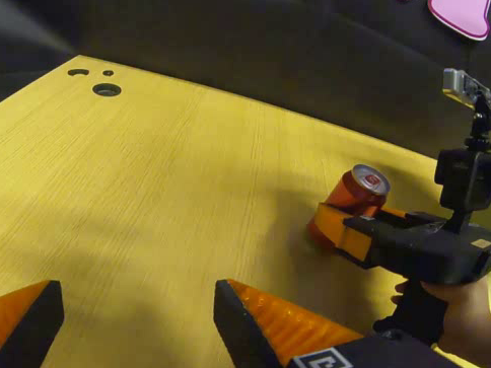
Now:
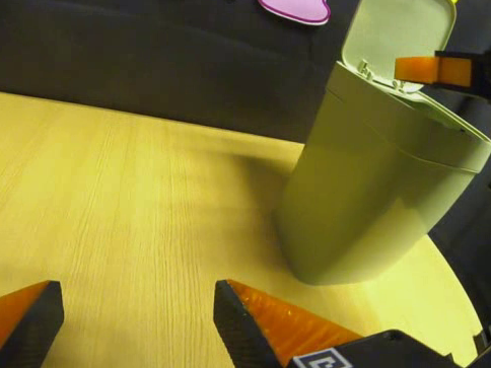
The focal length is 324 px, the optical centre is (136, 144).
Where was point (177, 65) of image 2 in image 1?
[339, 63]
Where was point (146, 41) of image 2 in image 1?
[313, 32]
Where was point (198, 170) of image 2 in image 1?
hidden
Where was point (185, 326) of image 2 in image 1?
hidden
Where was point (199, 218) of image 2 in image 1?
hidden
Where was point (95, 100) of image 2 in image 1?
[246, 90]
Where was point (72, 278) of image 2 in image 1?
hidden
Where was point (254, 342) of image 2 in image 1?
on the gripper
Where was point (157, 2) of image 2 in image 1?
out of view
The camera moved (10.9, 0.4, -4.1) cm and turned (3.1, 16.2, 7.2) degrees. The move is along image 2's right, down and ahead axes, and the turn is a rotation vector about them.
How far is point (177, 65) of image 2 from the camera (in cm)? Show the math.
Same point in image 1: (339, 63)
Lens distortion: too large to triangulate
Estimated depth ≈ 60.5 cm
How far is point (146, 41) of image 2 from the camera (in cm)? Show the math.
Same point in image 1: (313, 32)
Lens distortion: too large to triangulate
Estimated depth ≈ 57.3 cm
